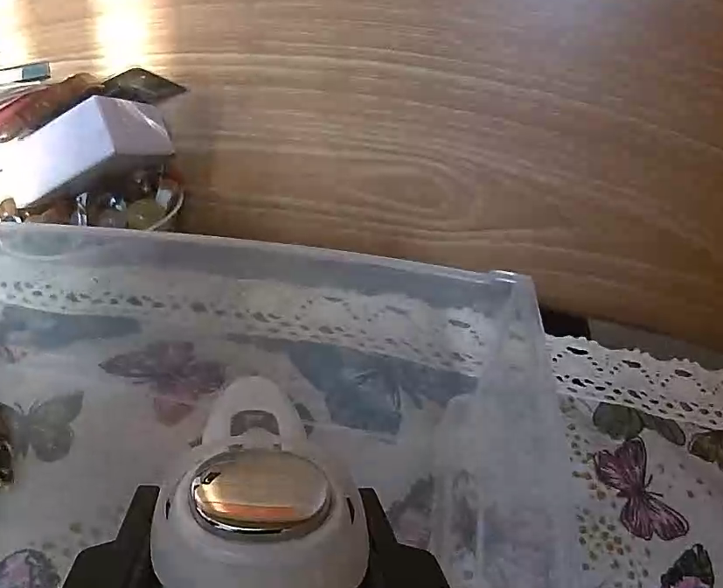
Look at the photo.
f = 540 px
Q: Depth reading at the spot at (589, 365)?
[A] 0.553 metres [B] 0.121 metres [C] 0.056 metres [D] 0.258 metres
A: D
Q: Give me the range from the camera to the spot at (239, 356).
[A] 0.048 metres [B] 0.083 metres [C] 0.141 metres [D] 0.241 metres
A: D
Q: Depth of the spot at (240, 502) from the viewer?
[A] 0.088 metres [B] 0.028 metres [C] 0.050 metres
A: A
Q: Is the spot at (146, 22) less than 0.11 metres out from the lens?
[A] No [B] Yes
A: A
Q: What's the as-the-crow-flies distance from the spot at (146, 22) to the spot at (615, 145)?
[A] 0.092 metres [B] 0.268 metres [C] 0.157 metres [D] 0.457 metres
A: B
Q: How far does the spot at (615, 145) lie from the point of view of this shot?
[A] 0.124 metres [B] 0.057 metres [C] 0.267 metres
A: C
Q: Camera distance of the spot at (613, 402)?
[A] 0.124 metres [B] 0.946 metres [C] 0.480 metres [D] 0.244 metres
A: D
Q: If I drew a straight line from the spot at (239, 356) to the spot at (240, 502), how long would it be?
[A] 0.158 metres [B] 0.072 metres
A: A
